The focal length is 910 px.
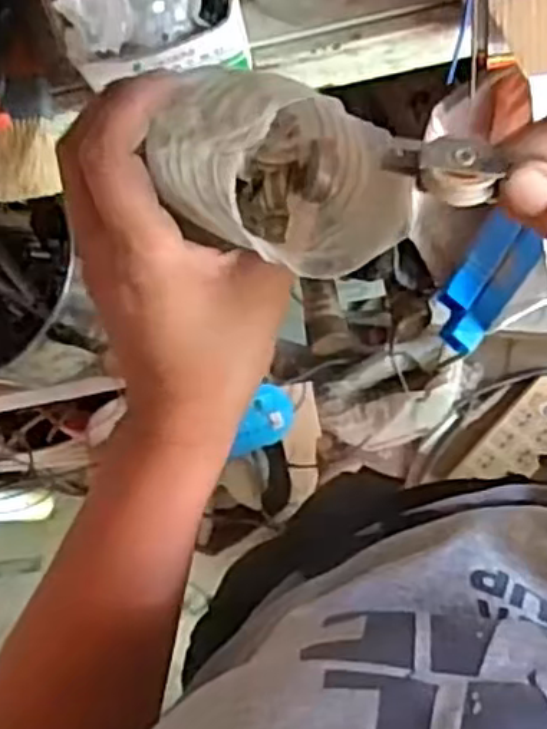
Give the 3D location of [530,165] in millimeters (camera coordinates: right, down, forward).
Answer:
(77, -60, 270)

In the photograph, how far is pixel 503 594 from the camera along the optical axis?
1.095 feet

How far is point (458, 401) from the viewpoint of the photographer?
4.320 feet

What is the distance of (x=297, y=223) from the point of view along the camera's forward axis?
35.2 centimetres

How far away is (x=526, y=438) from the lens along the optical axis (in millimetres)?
1279

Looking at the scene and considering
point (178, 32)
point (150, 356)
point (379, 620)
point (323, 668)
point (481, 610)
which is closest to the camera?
point (323, 668)

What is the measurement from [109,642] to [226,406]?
4.25 inches

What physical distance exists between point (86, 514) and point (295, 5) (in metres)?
0.278

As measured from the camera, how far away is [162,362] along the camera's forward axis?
1.195ft

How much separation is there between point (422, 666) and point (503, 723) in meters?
0.033

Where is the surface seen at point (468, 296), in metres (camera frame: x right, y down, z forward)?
(0.137, -0.047, 0.630)

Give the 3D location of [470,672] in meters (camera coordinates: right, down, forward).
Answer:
(0.058, 0.091, 0.266)

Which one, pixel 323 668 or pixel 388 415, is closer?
pixel 323 668

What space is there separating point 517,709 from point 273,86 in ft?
0.781

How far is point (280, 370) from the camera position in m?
1.301

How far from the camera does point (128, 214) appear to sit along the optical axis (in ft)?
1.117

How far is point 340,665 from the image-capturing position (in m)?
0.265

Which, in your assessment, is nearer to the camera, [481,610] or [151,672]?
[481,610]

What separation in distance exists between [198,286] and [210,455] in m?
0.072

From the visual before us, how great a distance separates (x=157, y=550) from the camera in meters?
0.380

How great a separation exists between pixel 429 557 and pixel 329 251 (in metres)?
0.126

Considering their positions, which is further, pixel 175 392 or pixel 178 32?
pixel 178 32

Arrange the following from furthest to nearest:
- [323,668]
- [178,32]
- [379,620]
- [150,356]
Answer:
[178,32] > [150,356] > [379,620] > [323,668]
